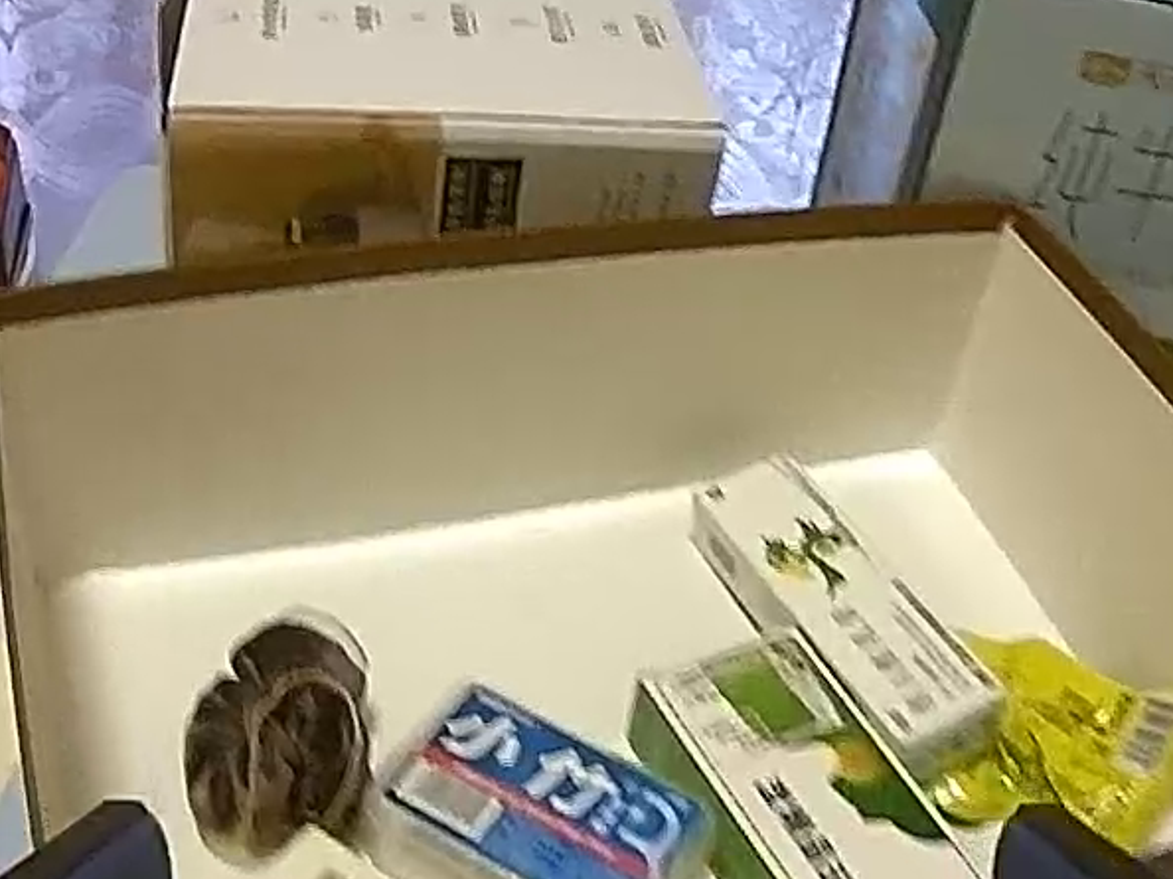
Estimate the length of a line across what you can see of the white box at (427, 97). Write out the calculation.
Actual size: about 18.1 cm
Endpoints: (166, 105), (707, 89)
Apparent size = sqrt((707 - 166)^2 + (105 - 89)^2) = 541 px
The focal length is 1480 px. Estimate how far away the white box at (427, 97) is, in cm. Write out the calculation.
Distance from the camera = focal length * actual size / apparent size = 1480 * 18.1 / 541 = 49.5 cm
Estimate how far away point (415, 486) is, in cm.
48.8
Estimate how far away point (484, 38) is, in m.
0.50
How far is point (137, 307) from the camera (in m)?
0.41
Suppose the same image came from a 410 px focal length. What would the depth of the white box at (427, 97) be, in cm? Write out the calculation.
Distance from the camera = focal length * actual size / apparent size = 410 * 18.1 / 541 = 13.7 cm
